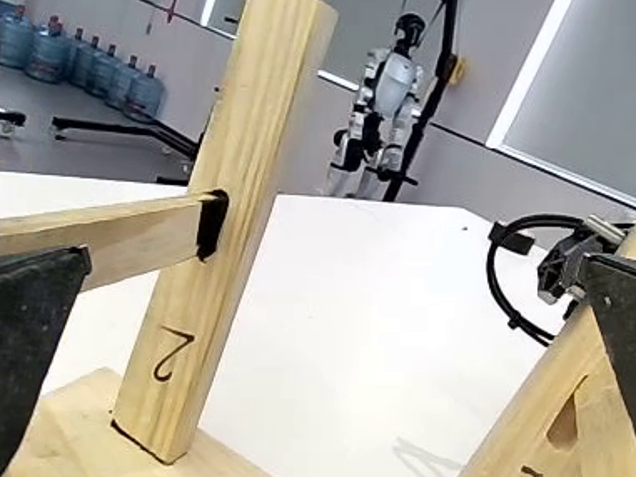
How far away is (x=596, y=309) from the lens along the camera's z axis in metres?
0.092

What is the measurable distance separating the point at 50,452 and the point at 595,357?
0.226m

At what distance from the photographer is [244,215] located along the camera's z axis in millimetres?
218

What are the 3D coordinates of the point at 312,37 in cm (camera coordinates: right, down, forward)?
(-0.2, -7.8, 19.5)

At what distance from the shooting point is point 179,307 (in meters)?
0.236

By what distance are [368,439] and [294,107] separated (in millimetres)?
239

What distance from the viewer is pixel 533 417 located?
170 millimetres

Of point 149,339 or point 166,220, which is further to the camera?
point 149,339

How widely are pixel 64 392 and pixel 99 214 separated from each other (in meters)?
0.152

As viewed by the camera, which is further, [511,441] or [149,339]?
[149,339]

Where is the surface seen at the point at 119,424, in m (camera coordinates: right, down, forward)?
(-0.095, 0.090, 0.255)

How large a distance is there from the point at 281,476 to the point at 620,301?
24.8cm

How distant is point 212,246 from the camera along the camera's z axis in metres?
0.221

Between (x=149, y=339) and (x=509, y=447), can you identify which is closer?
(x=509, y=447)

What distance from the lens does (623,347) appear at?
0.083 m

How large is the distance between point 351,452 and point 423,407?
0.312ft

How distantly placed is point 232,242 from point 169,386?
78 millimetres

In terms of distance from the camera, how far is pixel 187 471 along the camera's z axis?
250 millimetres

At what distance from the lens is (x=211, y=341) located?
23.8 cm

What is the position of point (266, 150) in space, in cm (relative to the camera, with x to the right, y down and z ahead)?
(-2.1, -3.6, 20.8)

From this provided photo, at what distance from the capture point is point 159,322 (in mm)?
240
